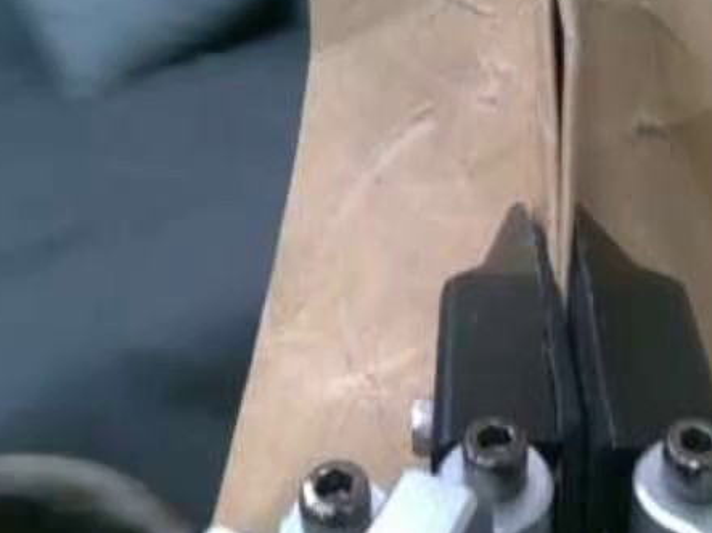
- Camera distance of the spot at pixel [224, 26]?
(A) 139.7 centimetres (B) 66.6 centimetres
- A
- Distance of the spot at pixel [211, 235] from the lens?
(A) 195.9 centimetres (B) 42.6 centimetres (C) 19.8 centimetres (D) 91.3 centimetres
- D
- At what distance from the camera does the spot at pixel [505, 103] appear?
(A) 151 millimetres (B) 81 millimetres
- A
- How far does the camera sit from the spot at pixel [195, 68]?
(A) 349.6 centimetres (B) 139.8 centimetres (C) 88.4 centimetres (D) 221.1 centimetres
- B
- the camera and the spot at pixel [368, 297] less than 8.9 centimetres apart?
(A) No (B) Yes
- A
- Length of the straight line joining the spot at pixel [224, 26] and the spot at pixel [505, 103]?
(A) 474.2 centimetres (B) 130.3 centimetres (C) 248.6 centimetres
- B
